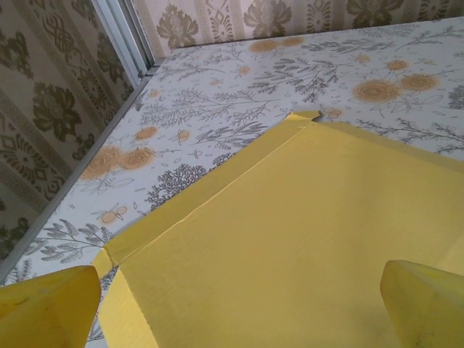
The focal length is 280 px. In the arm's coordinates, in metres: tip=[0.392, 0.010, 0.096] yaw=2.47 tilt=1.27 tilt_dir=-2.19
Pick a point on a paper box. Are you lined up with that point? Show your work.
Paper box: pixel (268, 255)
Where the gripper would land if it went straight down: (265, 345)
Offset right in the image ≈ 0.006 m
Offset up in the image ≈ 0.050 m
Image right, in the arm's axes = (cos(yaw), sin(yaw)) = (cos(2.47), sin(2.47)) = (-0.783, 0.622)
Image up, in the arm's axes = (-sin(yaw), cos(yaw)) = (-0.622, -0.783)
Move = offset right · image right + offset up · image up = 0.006 · (-0.783, 0.622) + 0.050 · (-0.622, -0.783) = (-0.036, -0.035) m
Target = tip + move = (0.392, 0.010) + (-0.036, -0.035) = (0.356, -0.025) m
Length of the move = √((-0.036)² + (-0.035)²) = 0.050 m
Lined up (within 0.02 m)? 0.050 ≥ 0.02, so no
